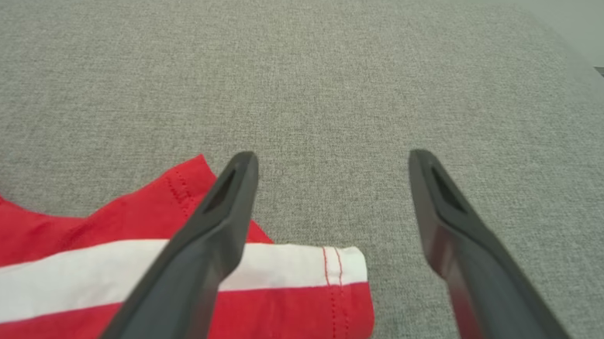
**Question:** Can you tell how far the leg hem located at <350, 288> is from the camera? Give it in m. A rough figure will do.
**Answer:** ~0.15 meters

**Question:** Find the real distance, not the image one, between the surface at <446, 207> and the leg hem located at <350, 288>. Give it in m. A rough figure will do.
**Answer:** ~0.07 meters

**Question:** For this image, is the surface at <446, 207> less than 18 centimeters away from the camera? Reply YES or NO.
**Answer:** YES

